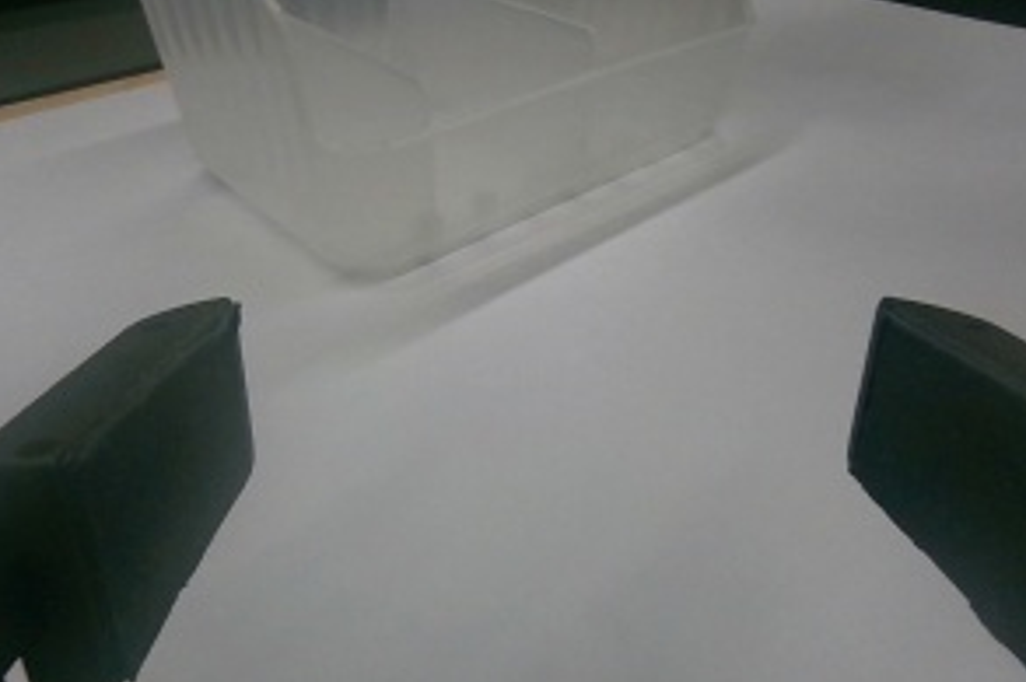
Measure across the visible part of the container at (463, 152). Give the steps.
Physical size ~ 23.2 cm
Opposite edges: (180, 108), (719, 108)
Size in pixels = 719 - 180 = 539 px
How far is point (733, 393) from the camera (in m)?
0.22
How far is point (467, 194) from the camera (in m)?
0.26
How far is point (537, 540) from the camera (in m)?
0.18
